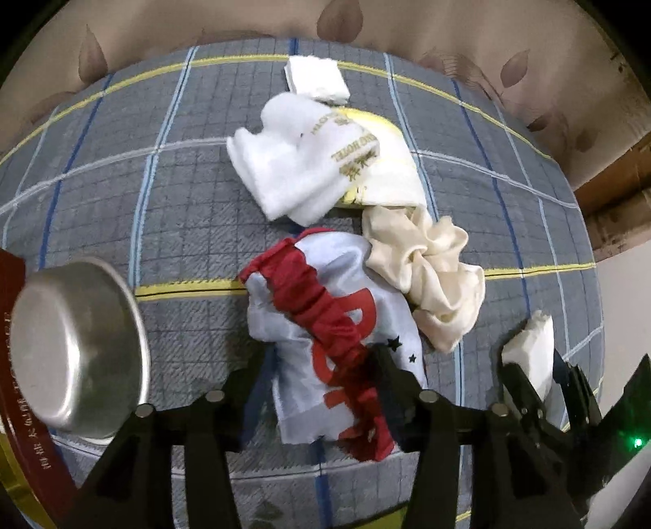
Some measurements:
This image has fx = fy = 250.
> What's the depth to point (190,95) (cm)?
Looks like 14.8 centimeters.
> What's the depth to the plaid sheet near (163,204) (cm)?
Looks like 13.0 centimeters.
> What's the depth to the cream cloth near (427,269) (cm)?
Looks like 12.0 centimeters.
